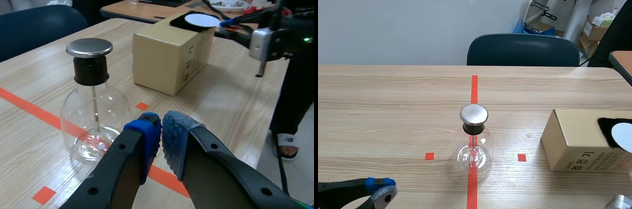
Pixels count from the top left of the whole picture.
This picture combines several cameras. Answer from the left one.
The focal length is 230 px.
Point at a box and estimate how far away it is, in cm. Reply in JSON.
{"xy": [172, 56], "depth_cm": 39.9}
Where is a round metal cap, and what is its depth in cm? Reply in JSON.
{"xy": [90, 47], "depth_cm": 24.2}
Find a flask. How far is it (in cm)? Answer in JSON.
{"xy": [95, 126], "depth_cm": 27.9}
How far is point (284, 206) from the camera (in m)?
0.061
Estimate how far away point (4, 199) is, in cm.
27.0
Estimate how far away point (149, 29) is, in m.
0.434
